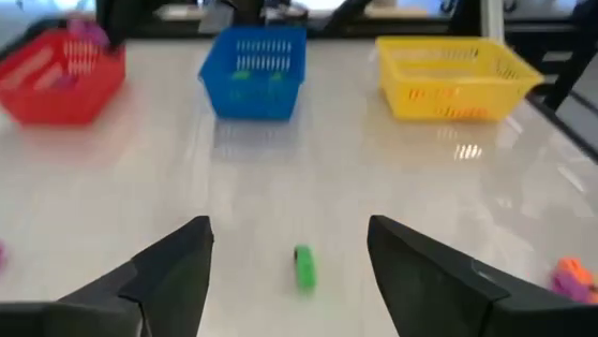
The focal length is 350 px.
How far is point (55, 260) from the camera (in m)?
0.272
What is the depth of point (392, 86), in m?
0.401
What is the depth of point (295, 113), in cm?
42.8
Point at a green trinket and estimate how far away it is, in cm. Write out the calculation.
Pixel: (303, 266)
Endpoints: (303, 244), (307, 295)
Apparent size = √((307 − 303)² + (295 − 244)²) = 51 px
Actual size ≈ 3.6 cm
Distance from the camera = focal length × actual size ÷ apparent size = 350 × 3.6 ÷ 51 = 24.7 cm
